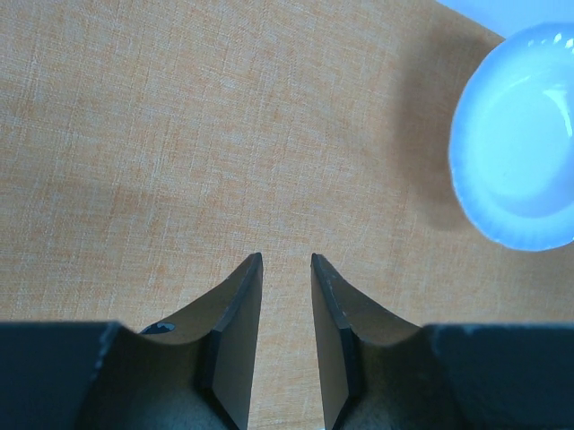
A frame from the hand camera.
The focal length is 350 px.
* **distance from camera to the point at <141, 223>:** 24.9 centimeters
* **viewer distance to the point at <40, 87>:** 21.6 centimeters
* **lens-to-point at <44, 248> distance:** 22.7 centimeters
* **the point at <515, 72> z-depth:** 32.5 centimeters
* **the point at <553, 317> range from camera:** 51.9 centimeters
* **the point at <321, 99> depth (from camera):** 30.2 centimeters
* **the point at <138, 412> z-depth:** 4.0 centimeters
